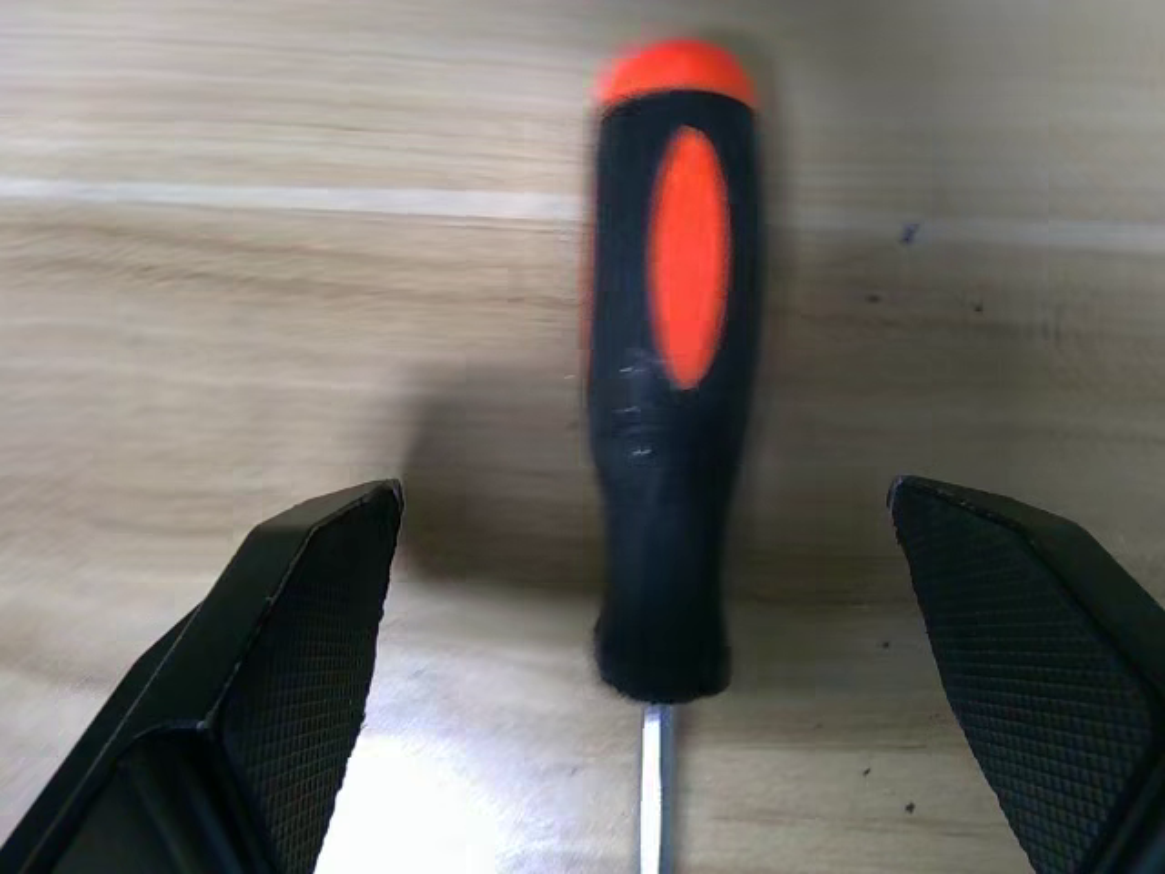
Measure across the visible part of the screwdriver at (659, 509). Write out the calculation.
Physical size ≈ 11.6 cm
Opposite edges: (639, 830), (690, 40)
Apparent size = √((690 − 639)² + (830 − 40)²) = 792 px
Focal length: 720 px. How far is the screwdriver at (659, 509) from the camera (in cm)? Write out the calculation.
Distance from the camera = focal length × physical size ÷ apparent size = 720 × 11.6 ÷ 792 = 10.5 cm
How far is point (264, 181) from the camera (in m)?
0.115
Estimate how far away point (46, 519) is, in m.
0.108
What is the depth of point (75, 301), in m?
0.113
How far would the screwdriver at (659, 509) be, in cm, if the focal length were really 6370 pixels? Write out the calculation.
Distance from the camera = focal length × physical size ÷ apparent size = 6370 × 11.6 ÷ 792 = 93.3 cm
